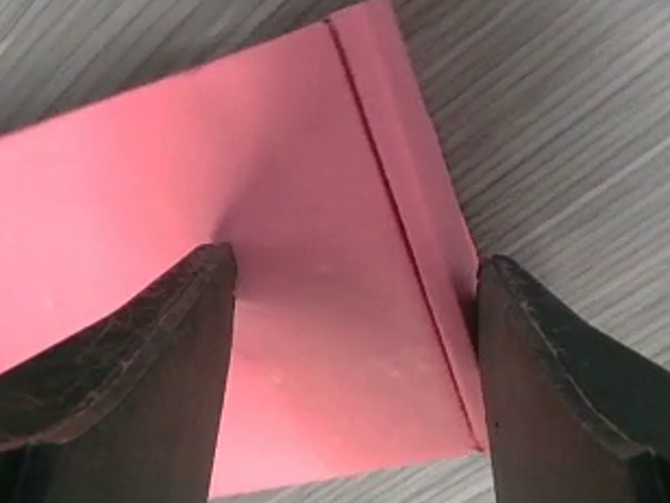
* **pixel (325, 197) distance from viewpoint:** 0.146 meters
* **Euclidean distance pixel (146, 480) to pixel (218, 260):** 0.050 meters
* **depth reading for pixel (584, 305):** 0.166 meters
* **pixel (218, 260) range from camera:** 0.140 meters
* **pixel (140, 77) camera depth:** 0.172 meters
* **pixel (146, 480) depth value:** 0.096 meters
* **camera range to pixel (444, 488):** 0.191 meters
